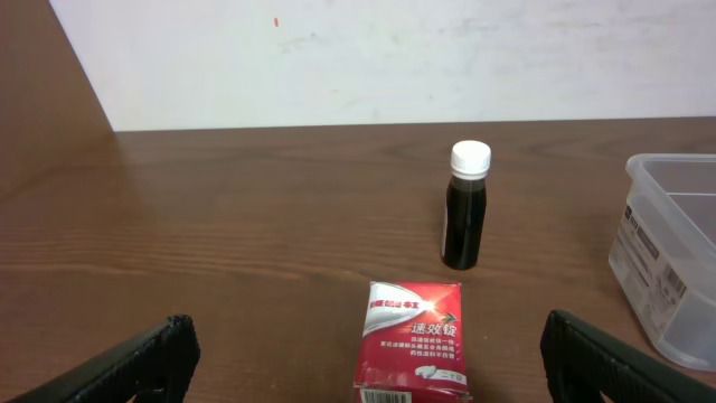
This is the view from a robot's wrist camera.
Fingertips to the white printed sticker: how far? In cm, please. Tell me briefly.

It measures 25.5 centimetres.

